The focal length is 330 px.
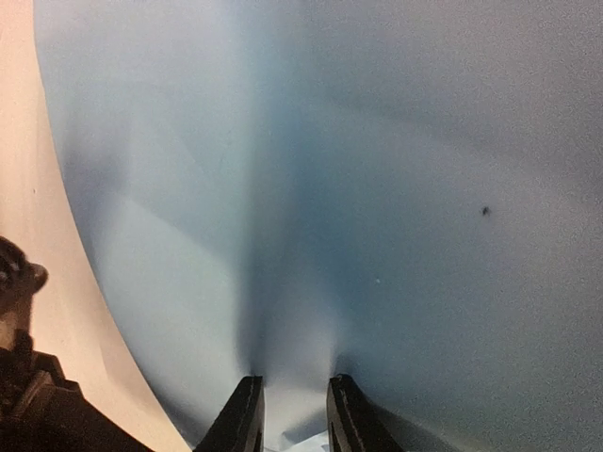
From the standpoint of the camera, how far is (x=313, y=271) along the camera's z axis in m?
0.090

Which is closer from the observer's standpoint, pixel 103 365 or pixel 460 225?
pixel 460 225

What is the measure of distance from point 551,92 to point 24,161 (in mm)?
310

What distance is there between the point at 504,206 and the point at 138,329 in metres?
0.156

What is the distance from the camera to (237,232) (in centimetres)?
10.0

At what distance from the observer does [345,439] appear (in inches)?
2.83

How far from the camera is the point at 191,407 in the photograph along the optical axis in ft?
0.433

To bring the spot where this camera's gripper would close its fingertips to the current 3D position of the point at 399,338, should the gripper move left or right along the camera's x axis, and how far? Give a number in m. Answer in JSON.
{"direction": "right", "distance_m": 0.026}

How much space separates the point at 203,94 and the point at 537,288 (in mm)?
118

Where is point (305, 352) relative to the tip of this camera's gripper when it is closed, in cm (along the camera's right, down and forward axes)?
(0.1, -1.2, 0.1)

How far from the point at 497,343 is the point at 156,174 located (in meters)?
0.125

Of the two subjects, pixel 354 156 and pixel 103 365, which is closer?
pixel 354 156

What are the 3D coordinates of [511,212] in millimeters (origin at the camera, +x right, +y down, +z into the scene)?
(54, -4, 69)

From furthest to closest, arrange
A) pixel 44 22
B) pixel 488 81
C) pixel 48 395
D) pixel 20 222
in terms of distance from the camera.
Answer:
pixel 20 222, pixel 44 22, pixel 48 395, pixel 488 81

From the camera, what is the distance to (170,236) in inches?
4.53

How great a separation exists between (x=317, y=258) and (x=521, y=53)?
0.080m

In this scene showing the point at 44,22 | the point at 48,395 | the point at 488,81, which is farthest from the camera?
the point at 44,22

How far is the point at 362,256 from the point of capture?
0.082 m

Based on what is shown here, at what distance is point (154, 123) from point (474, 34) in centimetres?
11.2

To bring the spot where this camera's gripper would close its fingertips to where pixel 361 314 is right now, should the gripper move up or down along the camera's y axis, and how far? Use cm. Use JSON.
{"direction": "up", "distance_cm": 2.7}

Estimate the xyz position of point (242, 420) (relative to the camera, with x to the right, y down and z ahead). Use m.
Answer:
(-0.013, 0.047, 0.069)

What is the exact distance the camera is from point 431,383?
0.079 metres

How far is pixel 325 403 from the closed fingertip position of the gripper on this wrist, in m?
0.010

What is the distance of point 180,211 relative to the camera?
0.362 feet

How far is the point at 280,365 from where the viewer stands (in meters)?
0.101

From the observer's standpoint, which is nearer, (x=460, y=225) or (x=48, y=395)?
(x=460, y=225)

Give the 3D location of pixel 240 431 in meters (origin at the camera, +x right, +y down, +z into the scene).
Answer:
(-0.013, 0.048, 0.065)
